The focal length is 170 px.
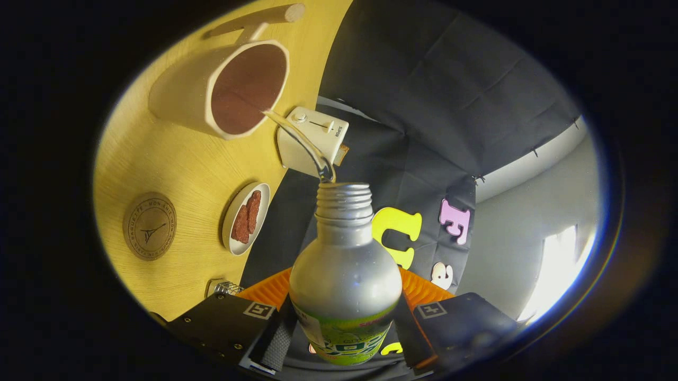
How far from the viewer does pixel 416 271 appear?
2.608 ft

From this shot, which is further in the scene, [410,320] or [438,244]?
[438,244]

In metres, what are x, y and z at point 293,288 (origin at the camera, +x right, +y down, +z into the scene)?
(-0.029, 0.060, 0.083)

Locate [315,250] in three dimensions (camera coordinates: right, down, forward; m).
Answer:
(-0.015, 0.032, 0.087)

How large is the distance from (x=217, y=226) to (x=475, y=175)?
1709 mm

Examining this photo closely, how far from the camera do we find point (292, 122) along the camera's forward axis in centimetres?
38.7

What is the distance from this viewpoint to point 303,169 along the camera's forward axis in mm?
513

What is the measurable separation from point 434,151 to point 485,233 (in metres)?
2.003

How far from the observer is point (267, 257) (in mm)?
593

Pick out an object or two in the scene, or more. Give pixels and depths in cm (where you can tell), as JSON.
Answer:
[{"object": "thin stream", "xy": [296, 135]}, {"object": "coaster", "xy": [150, 226]}, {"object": "table", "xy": [175, 169]}, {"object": "bottle", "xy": [345, 280], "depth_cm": 7.3}, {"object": "cup", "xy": [222, 90]}]

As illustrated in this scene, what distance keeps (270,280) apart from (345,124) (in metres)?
0.444

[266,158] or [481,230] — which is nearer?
[266,158]

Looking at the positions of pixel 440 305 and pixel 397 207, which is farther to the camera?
pixel 397 207

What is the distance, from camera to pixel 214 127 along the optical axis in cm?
6.8

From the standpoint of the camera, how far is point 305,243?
2.170 ft

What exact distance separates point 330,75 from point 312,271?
1.006 metres

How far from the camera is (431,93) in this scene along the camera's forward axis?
69.8cm

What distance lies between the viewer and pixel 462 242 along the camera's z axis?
99.1 centimetres
